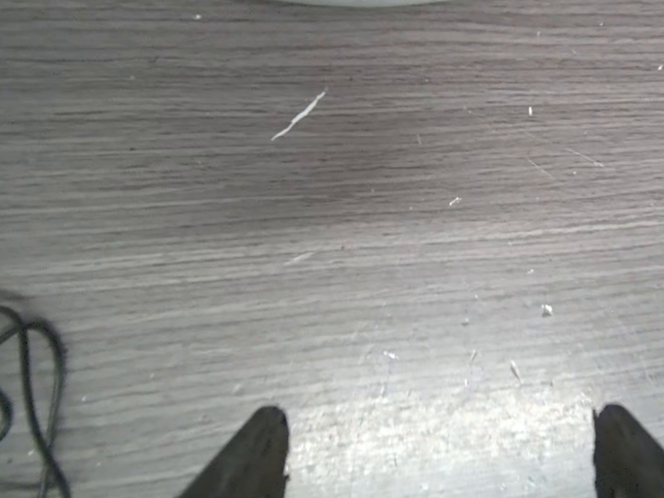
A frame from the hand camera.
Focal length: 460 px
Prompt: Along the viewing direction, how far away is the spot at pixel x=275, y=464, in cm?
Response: 10.2 centimetres

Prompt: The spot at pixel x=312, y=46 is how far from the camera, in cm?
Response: 15.6 centimetres

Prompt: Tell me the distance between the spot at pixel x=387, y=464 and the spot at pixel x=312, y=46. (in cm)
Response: 14.3 centimetres

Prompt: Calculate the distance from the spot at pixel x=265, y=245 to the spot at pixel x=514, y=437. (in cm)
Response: 11.5 centimetres

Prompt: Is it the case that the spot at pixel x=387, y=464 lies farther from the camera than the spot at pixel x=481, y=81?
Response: Yes

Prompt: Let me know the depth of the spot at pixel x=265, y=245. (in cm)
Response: 16.9 centimetres

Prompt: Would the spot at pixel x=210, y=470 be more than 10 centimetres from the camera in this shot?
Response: No

